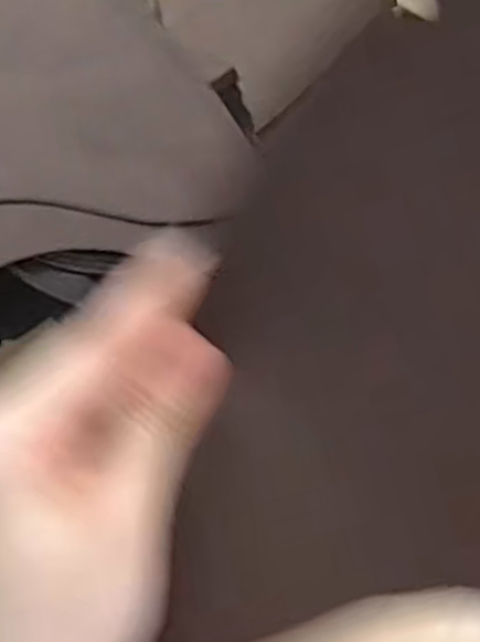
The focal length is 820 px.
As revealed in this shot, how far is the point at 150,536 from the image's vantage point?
8.96 inches

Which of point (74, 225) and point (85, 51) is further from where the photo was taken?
point (85, 51)

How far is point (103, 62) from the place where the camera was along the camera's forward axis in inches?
16.98

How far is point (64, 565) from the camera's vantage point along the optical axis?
0.220 metres

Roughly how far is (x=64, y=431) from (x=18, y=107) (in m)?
0.258

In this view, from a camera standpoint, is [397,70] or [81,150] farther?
[81,150]

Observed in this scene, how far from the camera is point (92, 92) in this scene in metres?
0.424

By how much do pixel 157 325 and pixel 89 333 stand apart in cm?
1.8

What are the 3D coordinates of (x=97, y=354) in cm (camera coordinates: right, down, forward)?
(-3.9, 0.9, 22.5)

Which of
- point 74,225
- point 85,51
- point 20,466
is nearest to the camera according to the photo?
point 20,466

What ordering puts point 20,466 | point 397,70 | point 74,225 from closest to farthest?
point 20,466 < point 397,70 < point 74,225

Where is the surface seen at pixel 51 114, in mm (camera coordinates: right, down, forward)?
(-98, -108, 423)

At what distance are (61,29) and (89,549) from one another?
320mm

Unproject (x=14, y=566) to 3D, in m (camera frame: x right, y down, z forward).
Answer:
(-0.059, 0.064, 0.217)

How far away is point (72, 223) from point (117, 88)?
8.0cm

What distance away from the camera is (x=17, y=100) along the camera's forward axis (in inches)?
16.93

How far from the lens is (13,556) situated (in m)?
0.218

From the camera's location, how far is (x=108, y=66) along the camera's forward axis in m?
0.429

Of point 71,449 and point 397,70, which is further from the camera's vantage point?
point 397,70

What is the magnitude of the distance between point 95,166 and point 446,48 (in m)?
0.193

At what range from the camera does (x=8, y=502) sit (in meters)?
0.218

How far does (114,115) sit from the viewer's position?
1.364 ft

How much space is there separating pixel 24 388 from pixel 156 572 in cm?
6.2
